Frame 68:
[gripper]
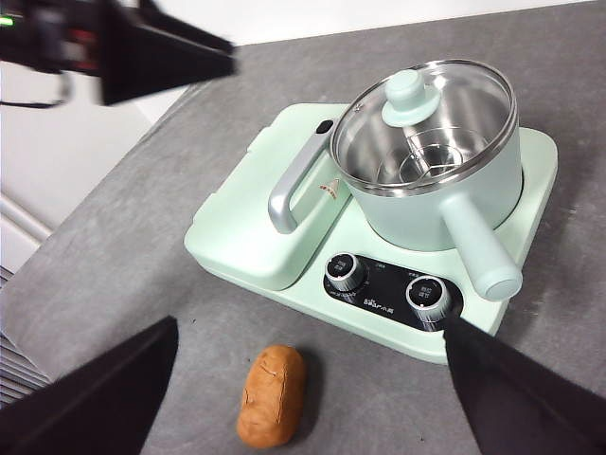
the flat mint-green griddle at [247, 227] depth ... 46.4 cm.
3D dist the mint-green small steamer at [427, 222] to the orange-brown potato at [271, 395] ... 20.2 cm.
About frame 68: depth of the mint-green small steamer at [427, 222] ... 35.5 cm.
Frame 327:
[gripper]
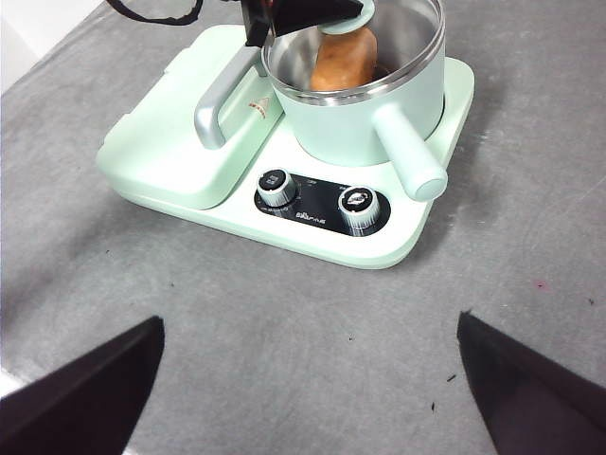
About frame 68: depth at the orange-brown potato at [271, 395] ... 37.7 cm.
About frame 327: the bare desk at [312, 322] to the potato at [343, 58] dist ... 23.1 cm.
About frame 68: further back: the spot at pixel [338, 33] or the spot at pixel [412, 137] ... The spot at pixel [338, 33].
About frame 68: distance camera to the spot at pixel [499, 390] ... 9.2 cm.
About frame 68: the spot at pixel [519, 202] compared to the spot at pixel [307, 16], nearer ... The spot at pixel [519, 202].
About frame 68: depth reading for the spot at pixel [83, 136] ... 141.9 cm.
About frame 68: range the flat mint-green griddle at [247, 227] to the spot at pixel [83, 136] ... 121.2 cm.
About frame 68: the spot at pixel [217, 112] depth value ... 86.3 cm.
